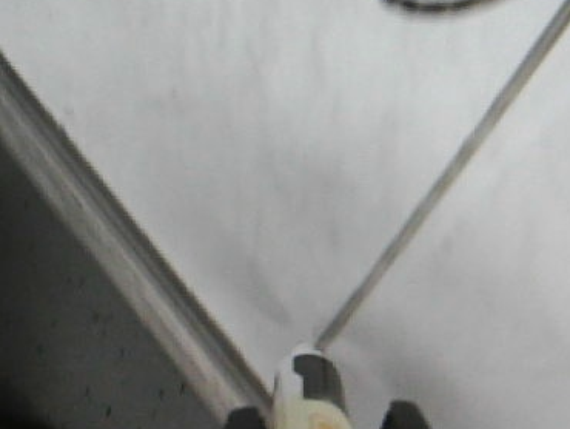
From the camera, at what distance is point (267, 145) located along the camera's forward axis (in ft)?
0.68

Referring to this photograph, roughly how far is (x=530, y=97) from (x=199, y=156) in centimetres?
9.5

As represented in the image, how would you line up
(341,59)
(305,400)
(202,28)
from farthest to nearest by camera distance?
(202,28) > (341,59) > (305,400)

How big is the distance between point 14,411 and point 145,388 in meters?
0.17

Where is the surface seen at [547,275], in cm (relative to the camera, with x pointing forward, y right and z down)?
(17.2, 6.1, 1.4)

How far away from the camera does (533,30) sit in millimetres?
163

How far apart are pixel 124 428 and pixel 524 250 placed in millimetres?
926

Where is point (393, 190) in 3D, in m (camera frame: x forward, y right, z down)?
(0.188, 0.027, -0.006)

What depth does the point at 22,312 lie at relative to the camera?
3.552 feet

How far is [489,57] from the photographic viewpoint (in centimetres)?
17.0

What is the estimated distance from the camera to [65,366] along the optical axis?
1.05 m

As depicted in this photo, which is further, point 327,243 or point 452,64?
point 327,243

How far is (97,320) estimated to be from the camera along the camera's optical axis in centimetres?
108.6

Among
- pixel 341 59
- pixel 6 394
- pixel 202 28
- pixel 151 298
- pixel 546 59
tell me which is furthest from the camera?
pixel 6 394

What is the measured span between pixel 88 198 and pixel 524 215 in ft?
0.45

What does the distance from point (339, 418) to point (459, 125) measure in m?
0.09

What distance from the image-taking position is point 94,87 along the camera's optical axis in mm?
235

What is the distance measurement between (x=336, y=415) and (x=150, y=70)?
13.7cm

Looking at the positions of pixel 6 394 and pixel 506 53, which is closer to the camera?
pixel 506 53

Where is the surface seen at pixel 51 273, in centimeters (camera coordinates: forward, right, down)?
(111.2, -33.9, 8.7)

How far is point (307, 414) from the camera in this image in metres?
0.11

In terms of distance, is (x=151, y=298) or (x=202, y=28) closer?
(x=202, y=28)

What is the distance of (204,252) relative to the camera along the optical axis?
22.5cm
